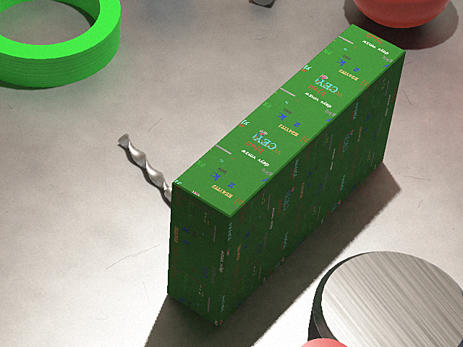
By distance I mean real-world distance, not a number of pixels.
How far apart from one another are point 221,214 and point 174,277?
0.075 metres

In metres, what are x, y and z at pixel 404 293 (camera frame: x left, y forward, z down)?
(-0.092, 0.686, 0.064)

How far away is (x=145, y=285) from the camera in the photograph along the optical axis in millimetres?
723

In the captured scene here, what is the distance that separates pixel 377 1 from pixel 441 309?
0.842ft

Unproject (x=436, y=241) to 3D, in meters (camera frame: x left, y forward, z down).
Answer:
(-0.120, 0.760, 0.040)

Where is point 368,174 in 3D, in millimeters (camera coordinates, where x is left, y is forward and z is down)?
(-84, 792, 1)

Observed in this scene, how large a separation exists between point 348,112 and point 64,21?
25.4 centimetres

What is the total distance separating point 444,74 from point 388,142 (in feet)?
0.264

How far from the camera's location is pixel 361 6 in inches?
34.37

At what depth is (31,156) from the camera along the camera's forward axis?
2.582 ft

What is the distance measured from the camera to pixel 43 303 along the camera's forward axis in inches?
27.95

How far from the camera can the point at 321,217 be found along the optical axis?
29.86 inches

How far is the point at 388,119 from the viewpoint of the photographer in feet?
2.533

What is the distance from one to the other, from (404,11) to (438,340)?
272 mm

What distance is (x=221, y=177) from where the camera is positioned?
2.163 ft

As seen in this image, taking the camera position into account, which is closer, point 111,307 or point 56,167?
point 111,307

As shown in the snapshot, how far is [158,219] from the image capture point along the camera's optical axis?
75.8 cm

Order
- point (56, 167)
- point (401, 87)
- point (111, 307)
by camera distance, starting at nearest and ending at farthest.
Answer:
point (111, 307), point (56, 167), point (401, 87)

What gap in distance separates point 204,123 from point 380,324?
0.674ft

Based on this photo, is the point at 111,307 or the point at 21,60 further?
the point at 21,60

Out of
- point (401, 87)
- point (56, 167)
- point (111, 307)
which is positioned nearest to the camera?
point (111, 307)

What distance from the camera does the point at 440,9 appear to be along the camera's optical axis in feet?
2.852
